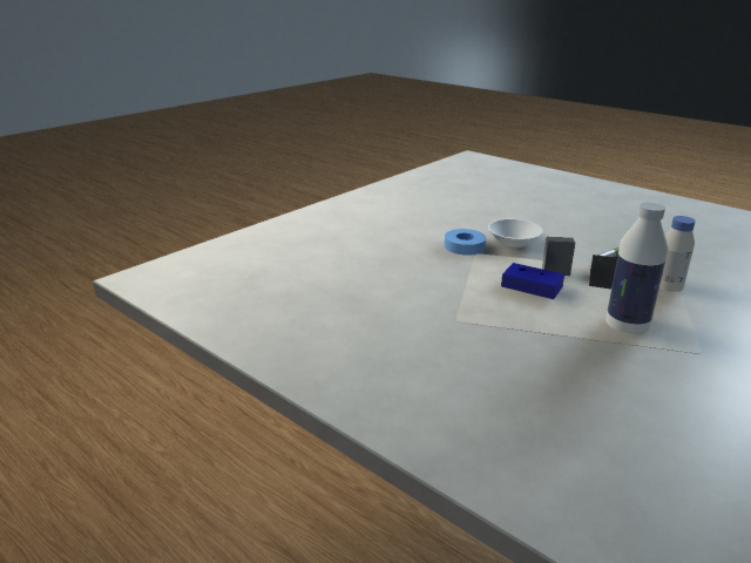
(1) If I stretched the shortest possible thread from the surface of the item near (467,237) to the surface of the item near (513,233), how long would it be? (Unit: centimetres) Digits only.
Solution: 1
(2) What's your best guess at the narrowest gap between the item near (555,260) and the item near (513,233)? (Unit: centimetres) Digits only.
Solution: 7
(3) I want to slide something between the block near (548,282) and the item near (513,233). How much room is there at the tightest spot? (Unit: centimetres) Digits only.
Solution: 9
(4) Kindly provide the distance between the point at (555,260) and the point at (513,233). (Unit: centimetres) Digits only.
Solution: 16
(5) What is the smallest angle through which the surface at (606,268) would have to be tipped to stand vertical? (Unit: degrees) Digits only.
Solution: 68
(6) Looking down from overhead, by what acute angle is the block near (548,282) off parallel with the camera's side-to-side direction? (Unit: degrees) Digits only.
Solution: 30
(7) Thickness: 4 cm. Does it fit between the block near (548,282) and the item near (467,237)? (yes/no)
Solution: Yes.
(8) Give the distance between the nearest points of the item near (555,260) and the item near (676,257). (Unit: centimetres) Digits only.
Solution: 12
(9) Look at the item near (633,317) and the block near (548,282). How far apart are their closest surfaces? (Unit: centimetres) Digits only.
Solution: 8
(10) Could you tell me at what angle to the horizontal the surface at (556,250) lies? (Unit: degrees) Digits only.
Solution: 90
